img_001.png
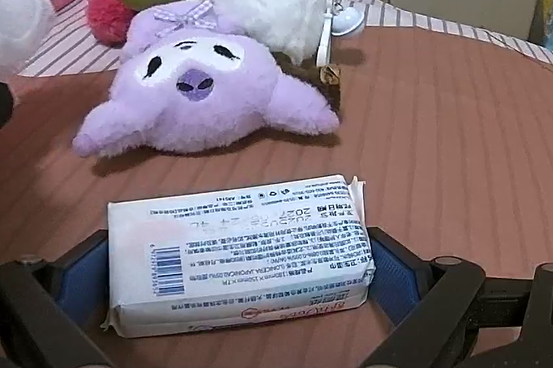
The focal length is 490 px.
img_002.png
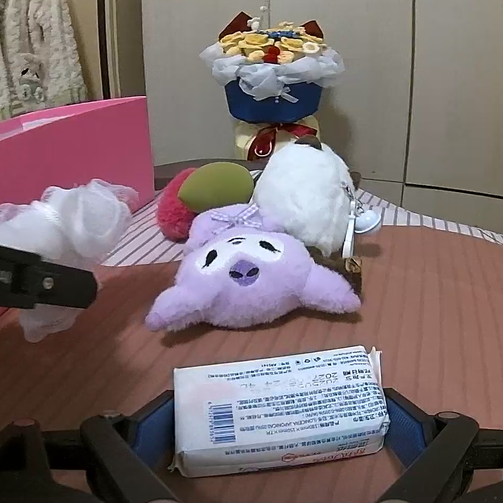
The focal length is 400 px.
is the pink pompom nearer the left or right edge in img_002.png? left
